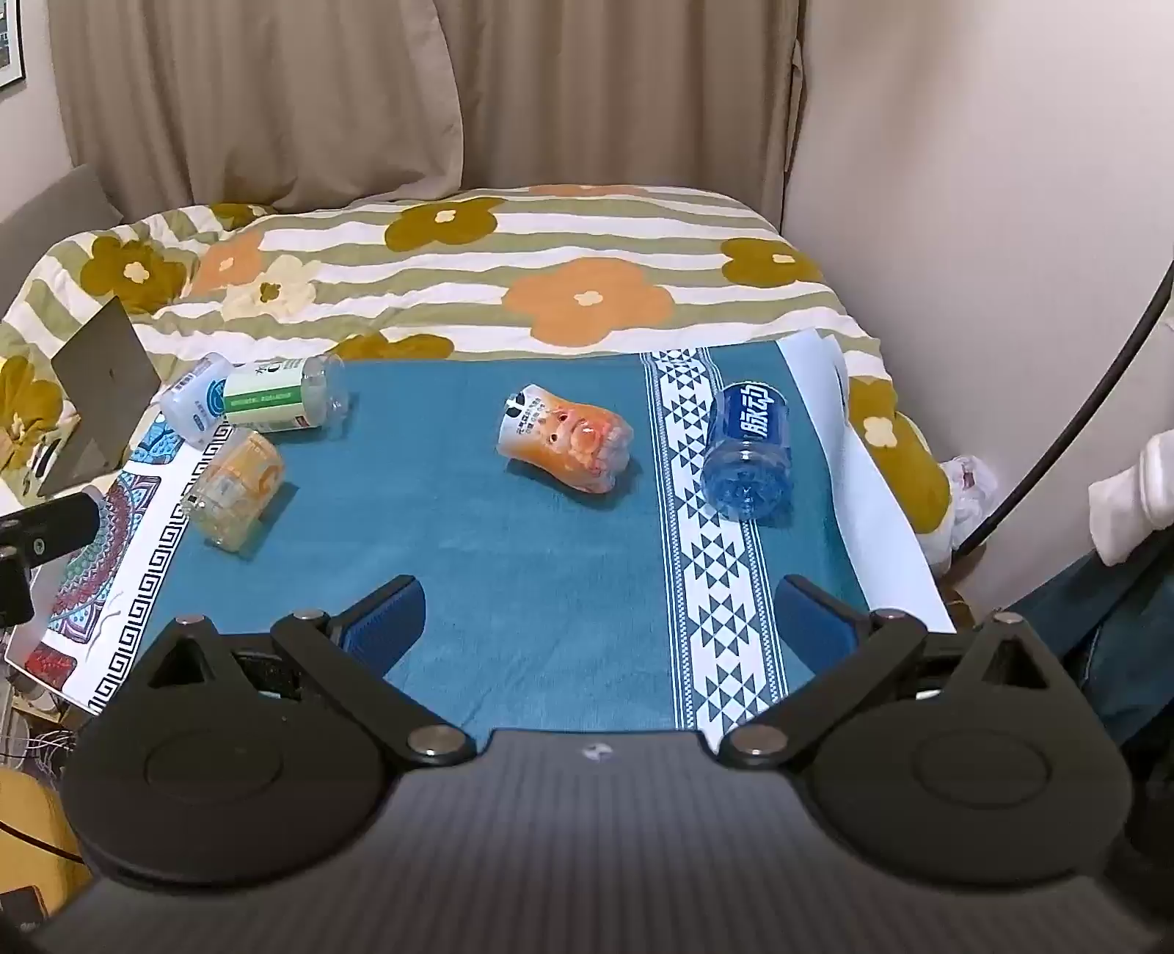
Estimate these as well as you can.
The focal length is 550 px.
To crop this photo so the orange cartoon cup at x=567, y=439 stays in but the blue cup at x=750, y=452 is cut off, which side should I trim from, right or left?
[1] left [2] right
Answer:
2
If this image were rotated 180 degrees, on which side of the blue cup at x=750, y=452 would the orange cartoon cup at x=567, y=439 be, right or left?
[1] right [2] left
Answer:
1
